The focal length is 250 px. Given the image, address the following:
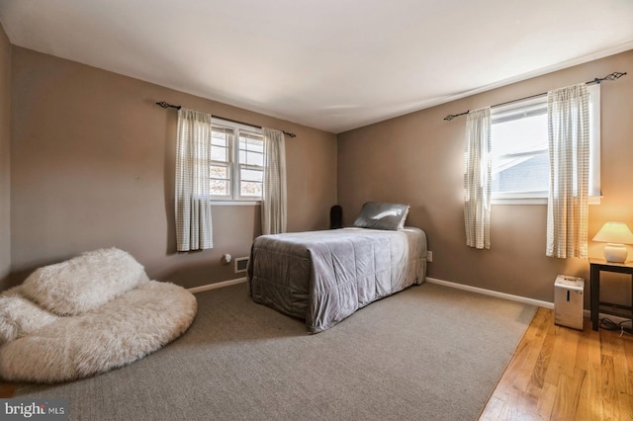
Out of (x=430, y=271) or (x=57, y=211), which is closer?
(x=57, y=211)

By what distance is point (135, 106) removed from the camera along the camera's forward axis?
2.59 m

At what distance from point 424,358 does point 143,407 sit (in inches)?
63.2

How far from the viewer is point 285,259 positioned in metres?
2.25

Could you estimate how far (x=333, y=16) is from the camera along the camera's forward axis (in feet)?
5.74

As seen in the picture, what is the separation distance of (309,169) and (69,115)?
9.16ft

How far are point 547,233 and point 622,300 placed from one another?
70cm

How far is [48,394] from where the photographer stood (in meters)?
1.31

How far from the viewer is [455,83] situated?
2695mm

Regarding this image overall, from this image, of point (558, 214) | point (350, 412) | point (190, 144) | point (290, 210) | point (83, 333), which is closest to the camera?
point (350, 412)

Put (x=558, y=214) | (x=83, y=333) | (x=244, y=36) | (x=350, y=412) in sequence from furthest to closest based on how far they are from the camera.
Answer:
1. (x=558, y=214)
2. (x=244, y=36)
3. (x=83, y=333)
4. (x=350, y=412)

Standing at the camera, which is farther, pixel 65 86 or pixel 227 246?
pixel 227 246

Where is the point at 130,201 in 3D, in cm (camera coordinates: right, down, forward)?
(-189, -10, 257)

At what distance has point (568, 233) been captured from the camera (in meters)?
2.28

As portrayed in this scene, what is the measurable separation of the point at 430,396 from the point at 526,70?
9.62 feet

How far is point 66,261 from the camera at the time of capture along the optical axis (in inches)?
81.7

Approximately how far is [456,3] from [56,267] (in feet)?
11.2

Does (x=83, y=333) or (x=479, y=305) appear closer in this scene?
(x=83, y=333)

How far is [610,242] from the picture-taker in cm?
195

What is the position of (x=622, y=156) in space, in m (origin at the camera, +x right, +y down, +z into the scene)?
(2.56, -0.45, 2.12)

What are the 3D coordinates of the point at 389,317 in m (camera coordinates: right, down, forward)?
(0.65, 0.96, 2.27)

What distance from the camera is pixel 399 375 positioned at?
1.49 m

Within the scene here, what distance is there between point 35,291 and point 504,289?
4.11 meters
